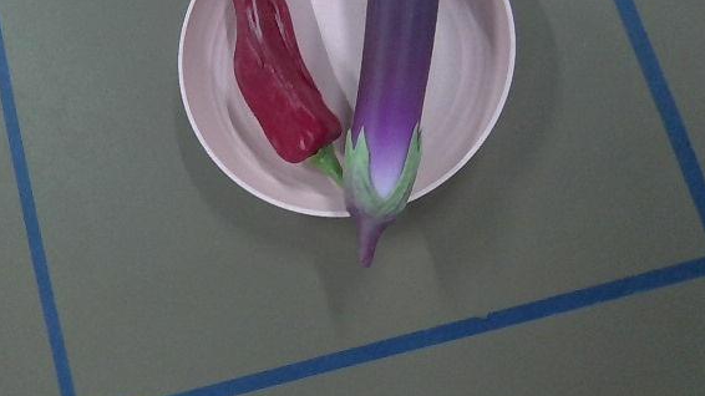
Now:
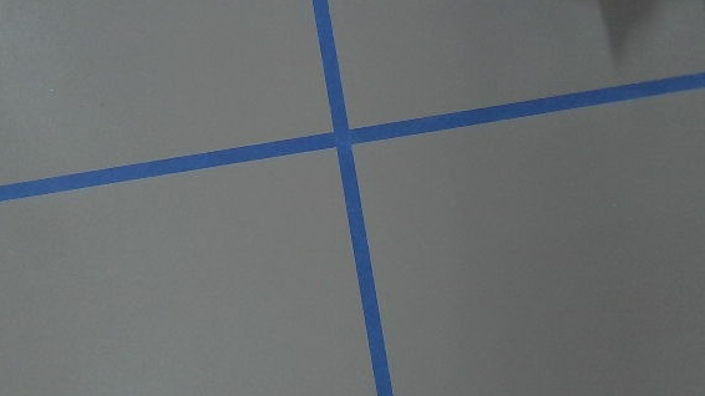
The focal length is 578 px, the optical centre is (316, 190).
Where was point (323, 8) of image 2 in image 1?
[51, 295]
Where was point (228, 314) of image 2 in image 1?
out of view
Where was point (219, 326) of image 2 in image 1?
out of view
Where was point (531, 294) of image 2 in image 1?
out of view
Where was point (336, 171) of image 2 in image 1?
out of view
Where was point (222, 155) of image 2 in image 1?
out of view
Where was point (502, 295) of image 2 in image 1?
out of view
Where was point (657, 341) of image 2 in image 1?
out of view
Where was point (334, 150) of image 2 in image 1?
out of view
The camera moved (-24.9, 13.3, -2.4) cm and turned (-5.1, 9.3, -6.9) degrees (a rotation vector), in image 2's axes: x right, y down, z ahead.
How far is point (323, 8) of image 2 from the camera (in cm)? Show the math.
Match in image 1: (51, 295)
Lens distortion: small
With the camera's turn undone = (51, 295) rotated by (5.1, -9.3, 6.9) degrees = (-78, 209)
Parallax in x = -78 - 323 = -401 px
Pixels from centre = -78 - 316 = -394 px
Depth = (focal length * move right - pixels from centre * move ahead) / parallax = (578 * (-24.9) - (-394) * (-2.4)) / (-401) = (-14392.2 - 945.6) / (-401) = -15337.8 / (-401) = 38.2 cm
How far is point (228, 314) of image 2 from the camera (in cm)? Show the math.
Match in image 1: out of view, so can't triangulate
Depth ~ 37.6 cm
